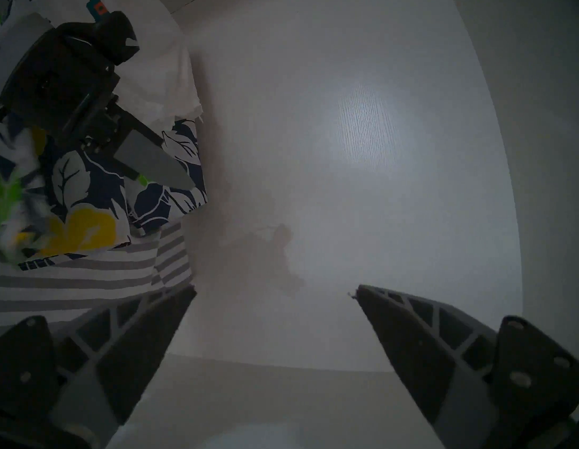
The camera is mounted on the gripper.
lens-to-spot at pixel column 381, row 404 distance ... 372 mm
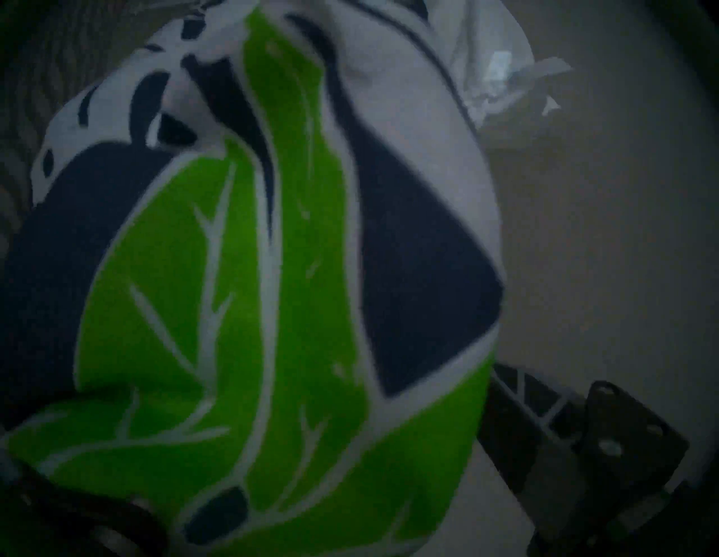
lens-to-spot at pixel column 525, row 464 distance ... 63 mm
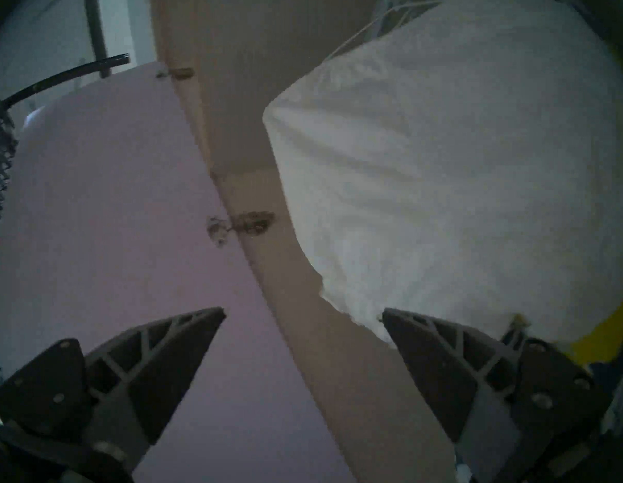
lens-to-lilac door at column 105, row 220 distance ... 401 mm
